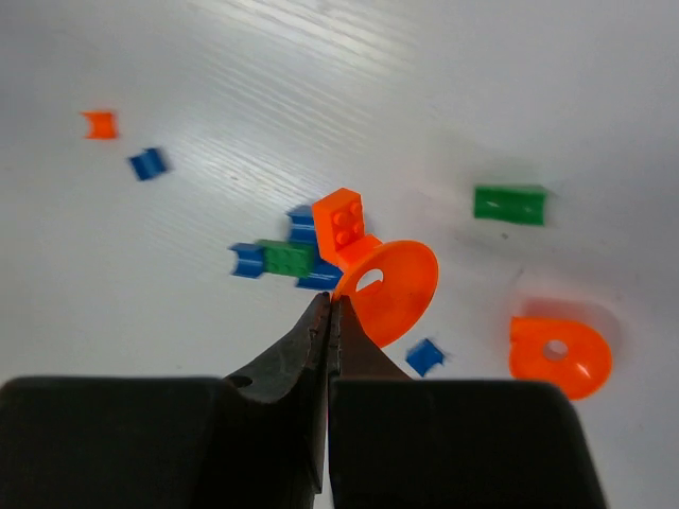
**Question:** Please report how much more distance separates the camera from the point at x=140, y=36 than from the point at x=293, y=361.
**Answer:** 144 millimeters farther.

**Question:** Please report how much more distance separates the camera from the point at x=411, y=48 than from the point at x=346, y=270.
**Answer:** 49 millimeters farther.

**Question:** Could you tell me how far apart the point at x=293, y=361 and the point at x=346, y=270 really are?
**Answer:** Around 63 millimeters.

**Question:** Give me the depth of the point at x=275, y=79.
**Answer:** Looks like 219 millimeters.

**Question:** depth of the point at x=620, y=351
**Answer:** Maybe 216 millimeters.

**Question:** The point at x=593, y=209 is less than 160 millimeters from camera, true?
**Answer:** nope

